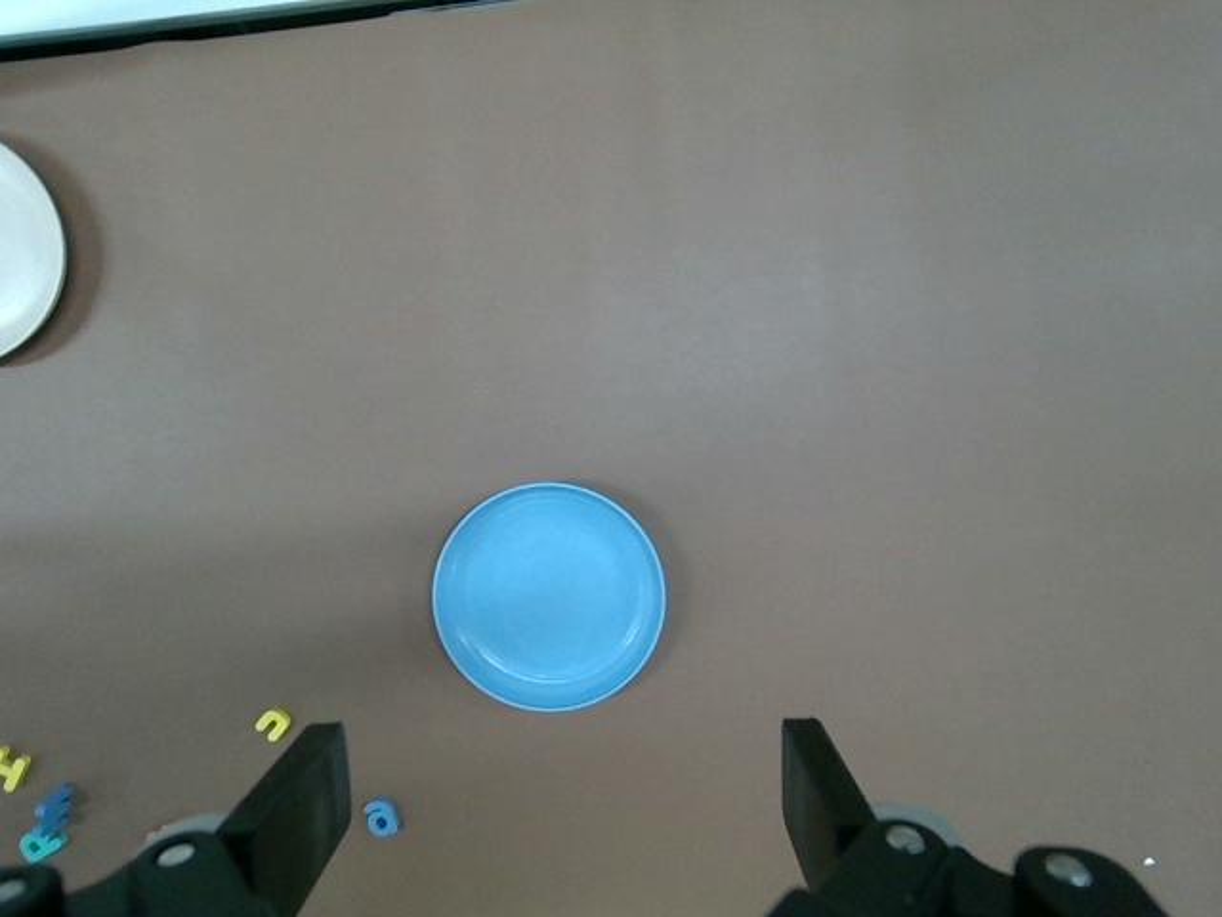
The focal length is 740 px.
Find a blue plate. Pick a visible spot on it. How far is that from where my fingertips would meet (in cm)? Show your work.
Where the fingertips would meet: at (566, 730), depth ≈ 16.4 cm
Blue plate: at (548, 583), depth ≈ 64.5 cm
Forward = object depth − fingertip depth = 64.5 − 16.4 = 48.1 cm
Right of the fingertips ≈ -4.7 cm
Down from the fingertips ≈ 4.7 cm
Total distance = √(forward² + right² + down²) = √(48.1² + (-4.7)² + 4.7²) = 48.6 cm
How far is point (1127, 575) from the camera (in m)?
0.652
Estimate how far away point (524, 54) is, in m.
0.623
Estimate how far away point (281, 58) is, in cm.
62.3
